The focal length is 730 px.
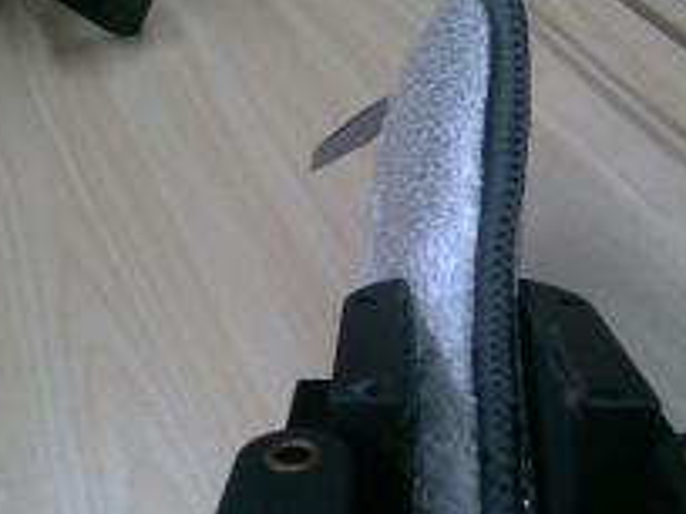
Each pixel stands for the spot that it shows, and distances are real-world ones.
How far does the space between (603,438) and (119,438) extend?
0.531 feet

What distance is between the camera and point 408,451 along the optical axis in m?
0.076

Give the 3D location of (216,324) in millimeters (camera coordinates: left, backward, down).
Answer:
(37, -218, 20)

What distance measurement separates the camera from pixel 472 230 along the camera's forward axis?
98 mm

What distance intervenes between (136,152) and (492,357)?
0.212m

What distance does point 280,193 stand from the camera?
0.243m

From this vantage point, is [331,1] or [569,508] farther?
[331,1]

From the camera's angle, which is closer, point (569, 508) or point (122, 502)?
point (569, 508)

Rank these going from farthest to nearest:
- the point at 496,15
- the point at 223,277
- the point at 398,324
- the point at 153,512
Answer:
the point at 223,277
the point at 153,512
the point at 496,15
the point at 398,324

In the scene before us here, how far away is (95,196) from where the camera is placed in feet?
0.860

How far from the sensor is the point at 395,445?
74mm

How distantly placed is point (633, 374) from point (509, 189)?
0.115 feet

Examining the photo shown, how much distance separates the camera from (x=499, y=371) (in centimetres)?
8.6

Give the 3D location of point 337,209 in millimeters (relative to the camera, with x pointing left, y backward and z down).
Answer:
(1, -233, -15)

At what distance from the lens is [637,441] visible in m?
0.069

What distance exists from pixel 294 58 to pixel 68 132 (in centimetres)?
9.0

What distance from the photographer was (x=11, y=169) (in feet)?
0.924
